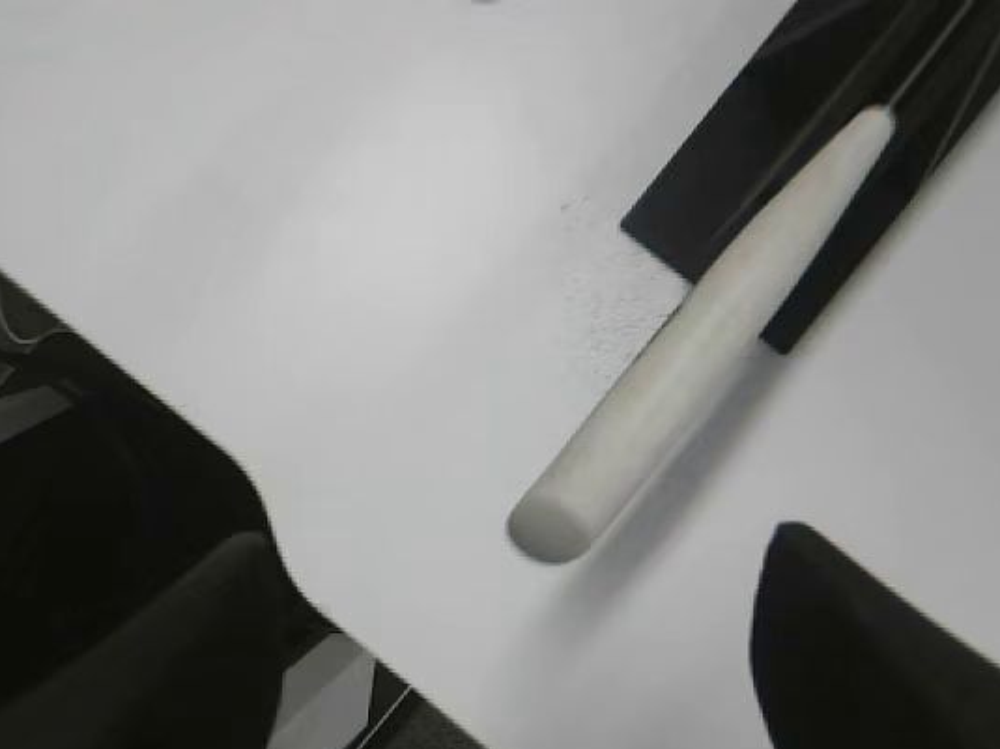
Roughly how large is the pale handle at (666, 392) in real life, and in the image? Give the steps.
Actual size ≈ 12.7 cm
Endpoints: (533, 555), (893, 116)
Size in pixels = sqrt((893 - 533)^2 + (555 - 116)^2) = 568 px
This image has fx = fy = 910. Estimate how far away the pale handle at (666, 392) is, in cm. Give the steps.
Depth = focal length * actual size / size in pixels = 910 * 12.7 / 568 = 20.3 cm
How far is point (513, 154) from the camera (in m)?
0.341
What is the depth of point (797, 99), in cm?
33.1
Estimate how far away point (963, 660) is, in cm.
8.7
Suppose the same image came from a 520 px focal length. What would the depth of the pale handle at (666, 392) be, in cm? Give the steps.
Depth = focal length * actual size / size in pixels = 520 * 12.7 / 568 = 11.6 cm
